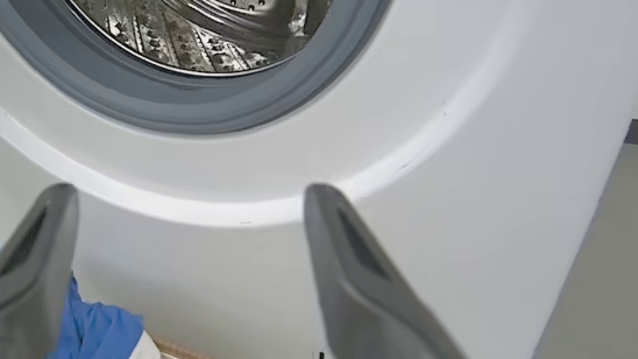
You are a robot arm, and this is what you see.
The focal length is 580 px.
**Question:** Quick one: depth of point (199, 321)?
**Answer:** Looks like 577 mm.

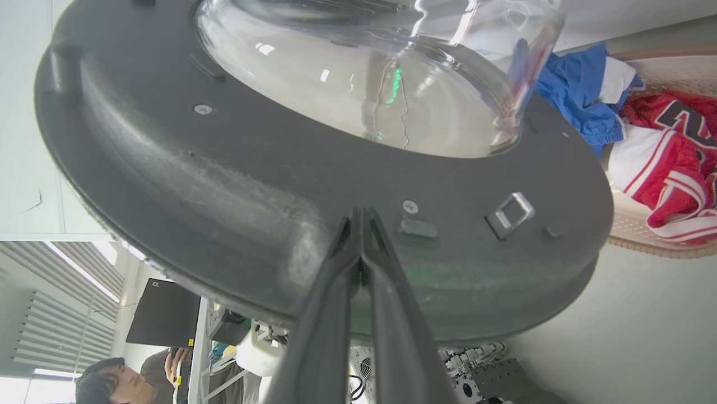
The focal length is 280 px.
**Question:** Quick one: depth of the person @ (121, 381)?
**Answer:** Looks like 1136 mm.

